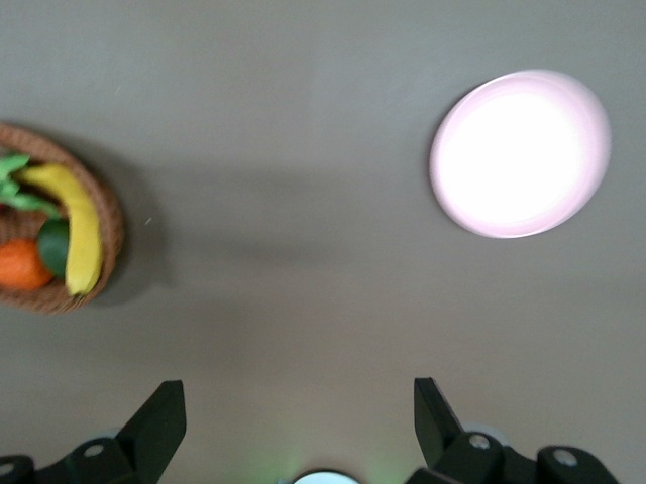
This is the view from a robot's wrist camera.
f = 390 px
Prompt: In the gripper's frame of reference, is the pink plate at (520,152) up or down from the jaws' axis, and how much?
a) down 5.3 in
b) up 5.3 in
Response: b

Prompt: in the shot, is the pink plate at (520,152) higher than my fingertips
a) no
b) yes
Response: b

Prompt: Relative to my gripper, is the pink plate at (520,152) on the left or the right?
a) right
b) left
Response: a

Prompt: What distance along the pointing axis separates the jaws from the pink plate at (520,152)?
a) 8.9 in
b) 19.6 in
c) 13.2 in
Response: c

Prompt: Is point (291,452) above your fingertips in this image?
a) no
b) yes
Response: a

